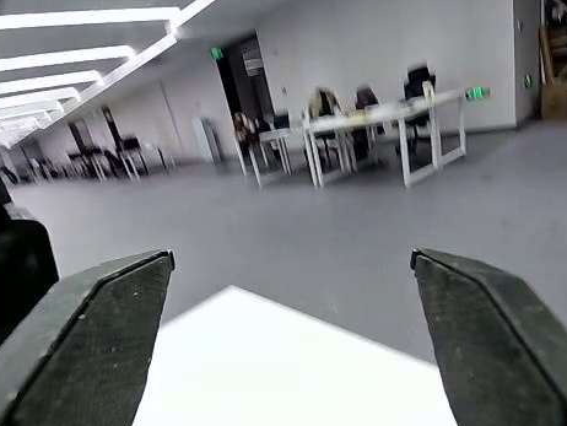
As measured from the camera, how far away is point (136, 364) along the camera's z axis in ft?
0.261

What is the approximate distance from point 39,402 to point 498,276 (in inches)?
3.14

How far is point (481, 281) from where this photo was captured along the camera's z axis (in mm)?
70

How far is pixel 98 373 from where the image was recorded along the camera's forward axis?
2.60 inches

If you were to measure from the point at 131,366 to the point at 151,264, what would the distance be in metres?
0.024

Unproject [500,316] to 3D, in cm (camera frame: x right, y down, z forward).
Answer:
(3.8, 1.8, 6.2)

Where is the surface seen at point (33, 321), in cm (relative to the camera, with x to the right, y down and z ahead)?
(-4.2, 1.8, 6.4)

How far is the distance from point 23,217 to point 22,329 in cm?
132.4

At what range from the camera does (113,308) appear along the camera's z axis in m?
0.073

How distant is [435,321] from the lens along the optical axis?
0.088 metres

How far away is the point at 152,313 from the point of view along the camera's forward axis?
8.8cm

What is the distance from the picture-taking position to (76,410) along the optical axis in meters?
0.060

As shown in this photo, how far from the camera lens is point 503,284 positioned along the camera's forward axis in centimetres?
6.8

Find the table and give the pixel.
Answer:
(276, 411)
